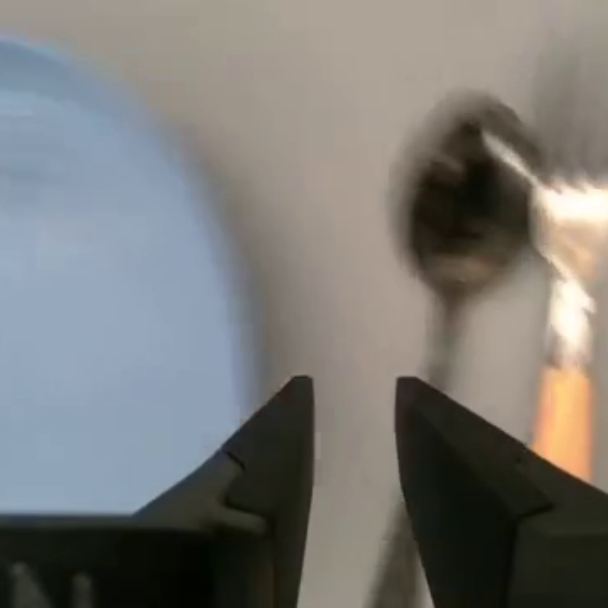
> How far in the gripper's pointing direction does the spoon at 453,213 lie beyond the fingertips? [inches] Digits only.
2.5
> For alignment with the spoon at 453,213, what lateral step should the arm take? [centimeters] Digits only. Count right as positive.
+3.2
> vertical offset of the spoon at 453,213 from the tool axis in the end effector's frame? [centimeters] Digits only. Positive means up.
+2.5
